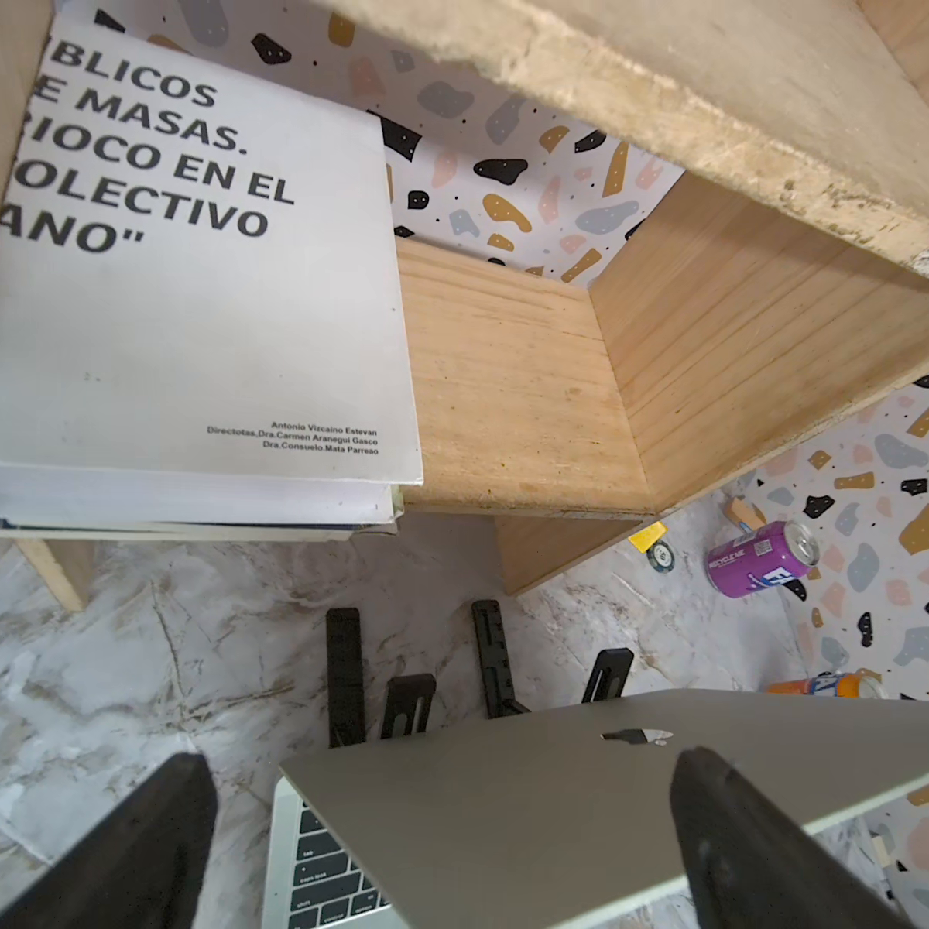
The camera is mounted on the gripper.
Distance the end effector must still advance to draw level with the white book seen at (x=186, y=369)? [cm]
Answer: Roughly 12.6 cm.
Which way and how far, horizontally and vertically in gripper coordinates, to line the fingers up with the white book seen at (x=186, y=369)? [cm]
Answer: Left by 9.6 cm, then up by 3.7 cm.
